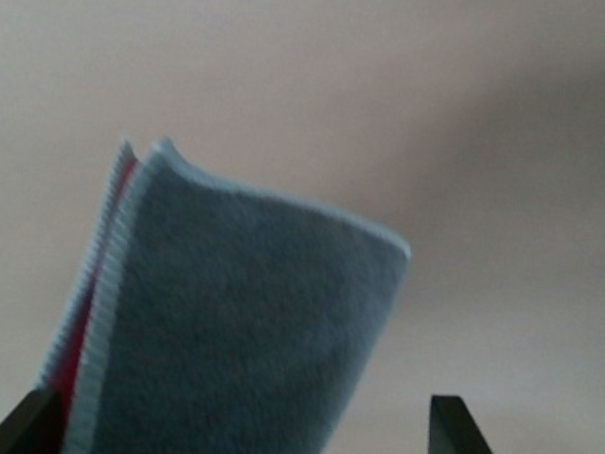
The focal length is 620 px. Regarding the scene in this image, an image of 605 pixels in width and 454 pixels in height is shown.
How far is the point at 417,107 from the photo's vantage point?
0.419m

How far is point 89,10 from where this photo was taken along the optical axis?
433mm

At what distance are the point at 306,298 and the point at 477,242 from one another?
0.287m

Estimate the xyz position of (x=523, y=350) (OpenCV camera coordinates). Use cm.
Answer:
(17.5, 9.6, 50.2)

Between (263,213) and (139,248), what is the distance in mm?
45

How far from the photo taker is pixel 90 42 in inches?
17.54

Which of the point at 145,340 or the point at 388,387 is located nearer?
the point at 145,340

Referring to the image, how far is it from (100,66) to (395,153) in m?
0.227

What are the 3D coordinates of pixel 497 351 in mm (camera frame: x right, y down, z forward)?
(156, 99, 508)

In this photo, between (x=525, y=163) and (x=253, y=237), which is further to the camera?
(x=525, y=163)

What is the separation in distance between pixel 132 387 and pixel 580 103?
34.1 centimetres

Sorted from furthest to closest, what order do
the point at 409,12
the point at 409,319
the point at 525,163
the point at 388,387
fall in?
the point at 388,387 → the point at 409,319 → the point at 525,163 → the point at 409,12

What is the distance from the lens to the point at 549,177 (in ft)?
1.394

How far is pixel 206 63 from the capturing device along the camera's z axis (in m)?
0.435

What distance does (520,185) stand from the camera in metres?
0.432

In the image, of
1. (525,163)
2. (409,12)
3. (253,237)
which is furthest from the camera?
(525,163)

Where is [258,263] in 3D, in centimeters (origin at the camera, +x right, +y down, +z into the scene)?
(-1.4, 1.1, 19.8)

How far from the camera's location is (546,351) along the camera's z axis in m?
0.498

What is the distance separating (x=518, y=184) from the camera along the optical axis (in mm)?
432

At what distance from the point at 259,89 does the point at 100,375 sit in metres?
0.308

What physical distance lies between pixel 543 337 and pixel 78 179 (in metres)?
0.393

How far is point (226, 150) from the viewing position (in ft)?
1.534

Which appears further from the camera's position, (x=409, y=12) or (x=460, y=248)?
(x=460, y=248)
